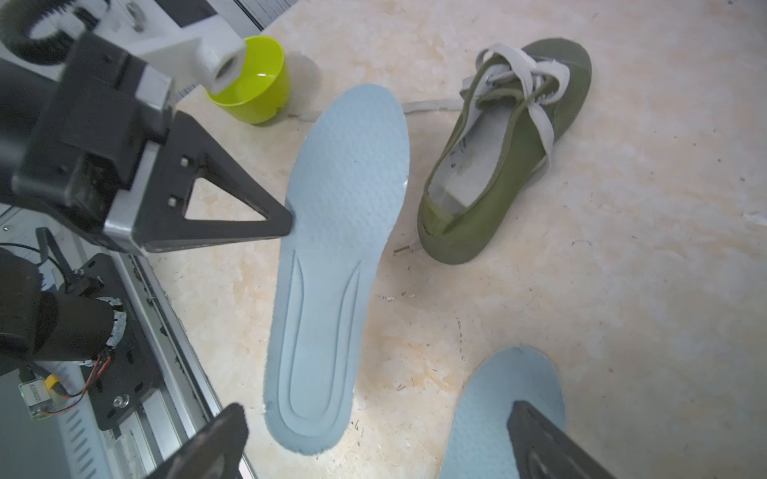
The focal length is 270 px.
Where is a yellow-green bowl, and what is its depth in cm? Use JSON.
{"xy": [254, 98], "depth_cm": 32.4}
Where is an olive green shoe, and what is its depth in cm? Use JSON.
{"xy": [528, 87], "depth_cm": 20.8}
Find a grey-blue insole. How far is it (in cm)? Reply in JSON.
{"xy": [347, 185], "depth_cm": 16.5}
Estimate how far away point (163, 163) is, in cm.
12.2
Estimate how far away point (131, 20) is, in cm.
12.8
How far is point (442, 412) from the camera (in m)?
0.227
